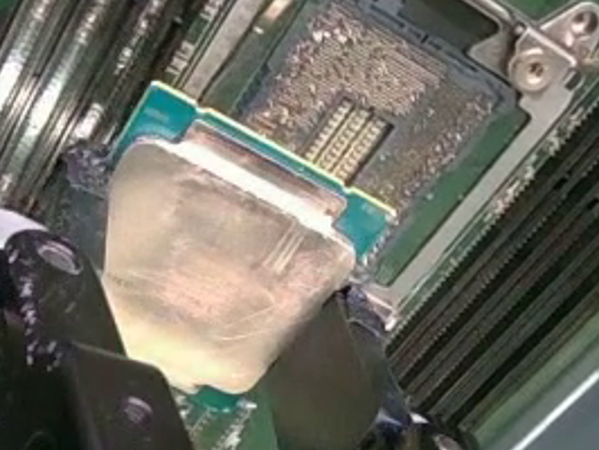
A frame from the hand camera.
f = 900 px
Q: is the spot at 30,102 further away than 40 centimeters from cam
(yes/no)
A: no
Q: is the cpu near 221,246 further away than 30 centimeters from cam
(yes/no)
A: no
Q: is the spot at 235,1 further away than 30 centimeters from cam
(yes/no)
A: no
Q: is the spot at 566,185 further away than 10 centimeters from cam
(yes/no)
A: yes
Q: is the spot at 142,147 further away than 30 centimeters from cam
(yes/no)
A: no
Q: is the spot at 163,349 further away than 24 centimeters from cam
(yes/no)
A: no
